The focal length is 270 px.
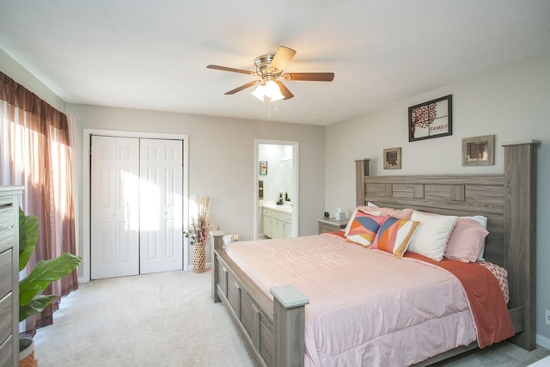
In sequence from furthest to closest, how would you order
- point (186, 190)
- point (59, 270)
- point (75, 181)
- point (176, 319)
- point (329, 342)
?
point (186, 190)
point (75, 181)
point (176, 319)
point (59, 270)
point (329, 342)

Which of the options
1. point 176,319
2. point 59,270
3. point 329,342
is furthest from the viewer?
point 176,319

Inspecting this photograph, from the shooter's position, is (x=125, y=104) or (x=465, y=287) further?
(x=125, y=104)

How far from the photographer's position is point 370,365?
1.60m

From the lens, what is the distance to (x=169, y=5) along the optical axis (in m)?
1.61

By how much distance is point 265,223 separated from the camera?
645cm

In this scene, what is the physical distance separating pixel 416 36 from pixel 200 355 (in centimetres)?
296

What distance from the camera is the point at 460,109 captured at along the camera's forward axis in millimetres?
2863

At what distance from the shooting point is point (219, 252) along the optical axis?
307cm

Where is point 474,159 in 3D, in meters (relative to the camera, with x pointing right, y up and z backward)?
(2.03, 0.24, -2.73)

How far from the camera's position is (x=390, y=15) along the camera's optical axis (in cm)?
171

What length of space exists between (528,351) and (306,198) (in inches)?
132

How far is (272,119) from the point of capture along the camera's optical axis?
464 centimetres

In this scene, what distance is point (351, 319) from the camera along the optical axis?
1.58m

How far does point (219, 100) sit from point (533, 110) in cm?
322

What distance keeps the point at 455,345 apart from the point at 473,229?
1007 millimetres

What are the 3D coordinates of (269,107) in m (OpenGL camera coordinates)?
(-0.08, 1.09, -3.83)

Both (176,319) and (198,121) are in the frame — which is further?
(198,121)

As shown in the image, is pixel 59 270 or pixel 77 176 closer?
pixel 59 270

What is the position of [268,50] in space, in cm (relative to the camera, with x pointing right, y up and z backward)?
(-5, 106, -214)

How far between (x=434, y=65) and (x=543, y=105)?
92cm

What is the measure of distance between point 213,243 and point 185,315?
2.61 ft

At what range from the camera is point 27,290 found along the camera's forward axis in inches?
69.7
